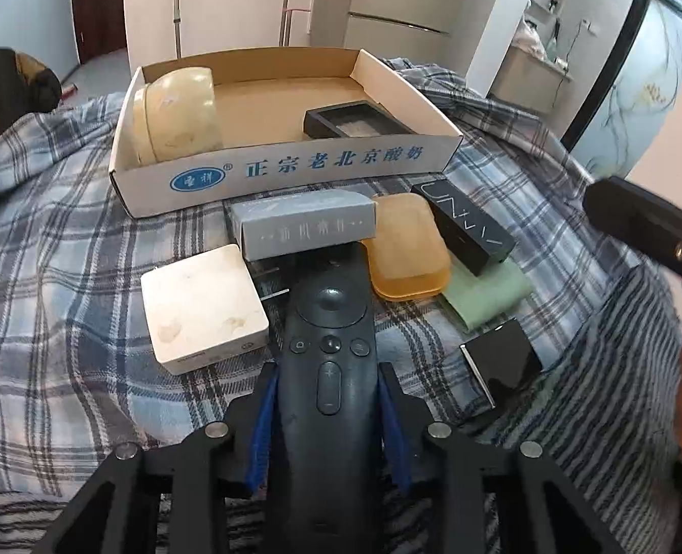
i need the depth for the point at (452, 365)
14.1 centimetres or so.
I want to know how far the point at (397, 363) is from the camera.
13.9 centimetres or so.
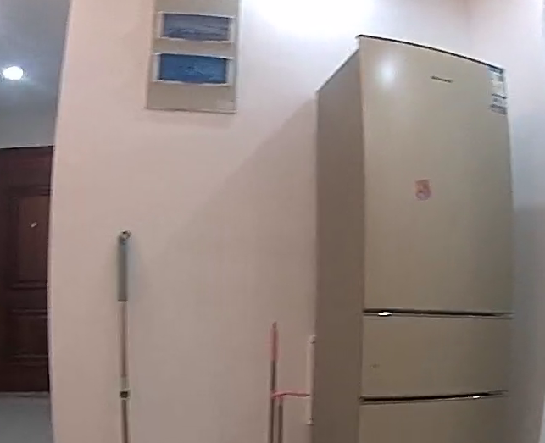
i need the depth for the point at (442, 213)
148.3 centimetres or so.
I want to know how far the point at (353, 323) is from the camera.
148.7 centimetres or so.
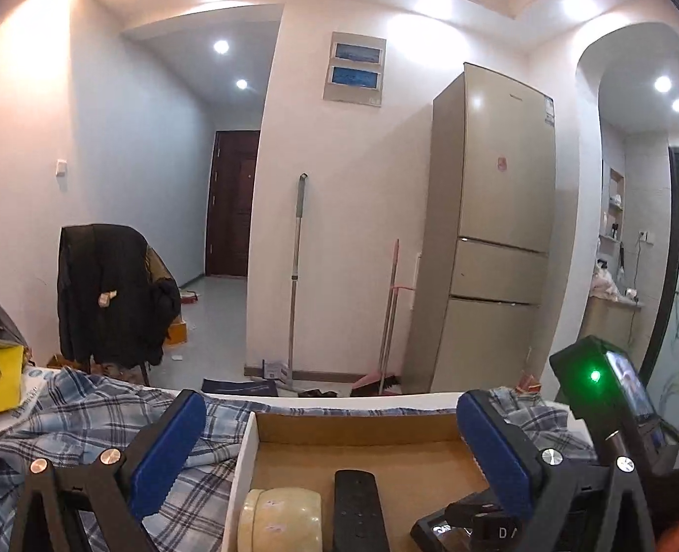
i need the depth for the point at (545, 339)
141.8 centimetres or so.
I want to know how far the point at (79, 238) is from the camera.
97.0 centimetres or so.
